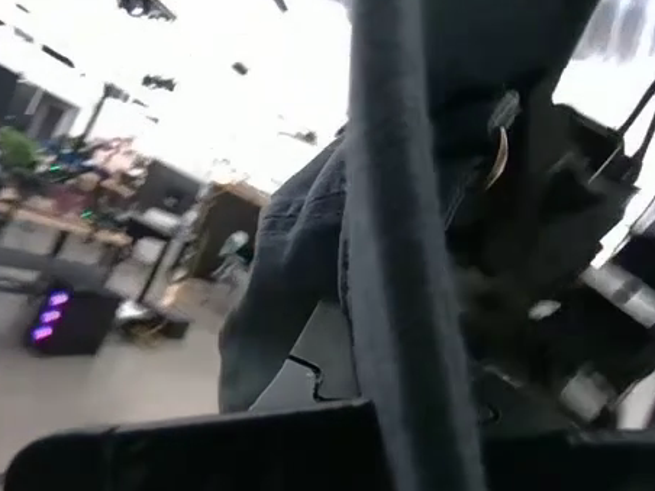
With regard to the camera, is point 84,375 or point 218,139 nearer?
point 84,375

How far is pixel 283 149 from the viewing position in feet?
15.113

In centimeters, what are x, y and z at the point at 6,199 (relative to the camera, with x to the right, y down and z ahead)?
(-194.2, -28.1, 294.6)

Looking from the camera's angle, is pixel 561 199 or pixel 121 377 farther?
pixel 121 377

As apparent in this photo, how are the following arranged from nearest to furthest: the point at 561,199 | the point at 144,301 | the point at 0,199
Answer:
the point at 561,199
the point at 0,199
the point at 144,301

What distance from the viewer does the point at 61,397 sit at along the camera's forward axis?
266.8 centimetres

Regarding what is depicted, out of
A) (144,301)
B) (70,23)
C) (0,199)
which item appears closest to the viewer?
(0,199)

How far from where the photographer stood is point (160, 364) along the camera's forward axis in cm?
372.4

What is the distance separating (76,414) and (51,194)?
4.893 ft

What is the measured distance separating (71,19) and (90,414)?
291.1cm

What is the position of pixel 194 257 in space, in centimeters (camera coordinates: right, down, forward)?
(-123.6, 10.9, 448.5)

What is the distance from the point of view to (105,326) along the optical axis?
334.5cm

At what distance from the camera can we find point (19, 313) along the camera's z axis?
139.24 inches

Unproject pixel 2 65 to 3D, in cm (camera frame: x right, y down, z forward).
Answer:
(-231.3, -128.1, 347.3)

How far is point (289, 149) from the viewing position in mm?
4612

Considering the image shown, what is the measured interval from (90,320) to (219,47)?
8.115 feet

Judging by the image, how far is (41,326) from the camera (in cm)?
307.7

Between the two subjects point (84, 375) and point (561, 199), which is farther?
point (84, 375)

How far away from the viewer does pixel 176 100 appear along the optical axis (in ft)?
13.439

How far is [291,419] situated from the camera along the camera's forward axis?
0.041 meters

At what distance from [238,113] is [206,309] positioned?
215.3 cm

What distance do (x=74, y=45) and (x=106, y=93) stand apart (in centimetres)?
39.2

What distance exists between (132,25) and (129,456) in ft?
14.734
